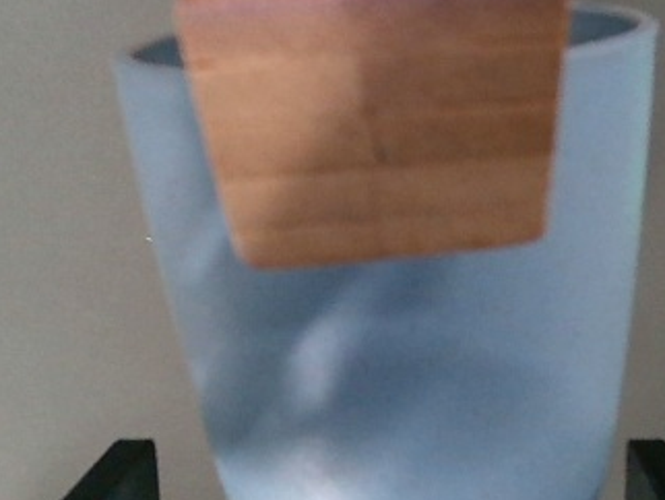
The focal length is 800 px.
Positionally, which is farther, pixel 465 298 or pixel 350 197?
pixel 465 298

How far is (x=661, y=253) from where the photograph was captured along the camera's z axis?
0.566 meters

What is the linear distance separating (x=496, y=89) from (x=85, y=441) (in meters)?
0.755

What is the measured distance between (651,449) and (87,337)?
1.836 ft

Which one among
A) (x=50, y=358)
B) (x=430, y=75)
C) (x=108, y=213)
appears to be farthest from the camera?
(x=50, y=358)

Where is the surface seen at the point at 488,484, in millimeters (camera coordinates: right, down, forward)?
(21, 31, 108)

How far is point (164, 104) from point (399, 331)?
4.0cm

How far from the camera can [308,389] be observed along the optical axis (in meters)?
0.104

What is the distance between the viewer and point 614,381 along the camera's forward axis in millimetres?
116

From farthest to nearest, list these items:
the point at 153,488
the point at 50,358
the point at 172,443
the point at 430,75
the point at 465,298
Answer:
the point at 172,443 → the point at 50,358 → the point at 153,488 → the point at 465,298 → the point at 430,75

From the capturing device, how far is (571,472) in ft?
0.375

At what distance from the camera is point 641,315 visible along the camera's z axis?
620 millimetres

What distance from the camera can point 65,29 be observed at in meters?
0.443

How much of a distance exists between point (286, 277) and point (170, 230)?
0.023 meters

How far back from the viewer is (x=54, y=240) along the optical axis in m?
0.564

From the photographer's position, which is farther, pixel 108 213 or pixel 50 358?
pixel 50 358

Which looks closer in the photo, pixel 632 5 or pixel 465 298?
pixel 465 298

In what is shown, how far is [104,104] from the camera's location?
479mm

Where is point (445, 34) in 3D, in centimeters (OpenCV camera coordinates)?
(0.7, -1.4, 5.1)

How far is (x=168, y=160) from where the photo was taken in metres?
0.104

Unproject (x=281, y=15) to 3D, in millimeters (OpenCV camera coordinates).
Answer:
(-3, -15, 51)

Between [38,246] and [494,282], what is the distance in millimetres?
523
